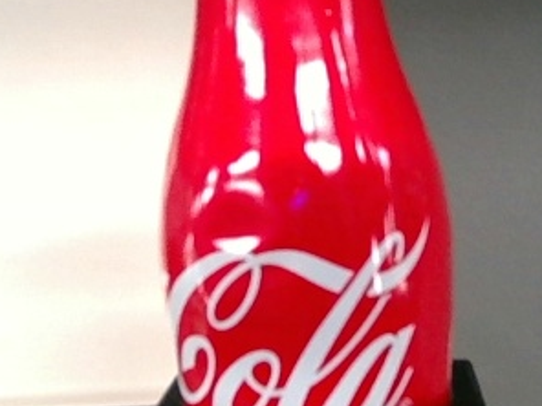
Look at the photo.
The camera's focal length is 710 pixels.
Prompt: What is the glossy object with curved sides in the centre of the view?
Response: A red Coca-Cola bottle

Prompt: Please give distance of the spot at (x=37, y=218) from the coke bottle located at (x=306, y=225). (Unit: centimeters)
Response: 38.2

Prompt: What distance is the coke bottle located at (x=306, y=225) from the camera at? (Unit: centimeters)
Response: 9.8

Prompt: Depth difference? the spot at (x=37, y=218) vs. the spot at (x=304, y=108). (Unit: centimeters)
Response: 35.5

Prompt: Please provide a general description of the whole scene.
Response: A shiny red bottle with white cursive lettering fills the centre of the view, with its top and bottom cut off by the frame. The background is pale and bright on the left and plain dark grey on the right. Small dark shapes are visible at the lower edge on both sides of the bottle.

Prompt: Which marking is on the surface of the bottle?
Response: White cursive lettering is on the surface of the bottle.

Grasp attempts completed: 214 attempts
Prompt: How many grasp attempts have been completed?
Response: A total of 214 grasp attempts have been completed.

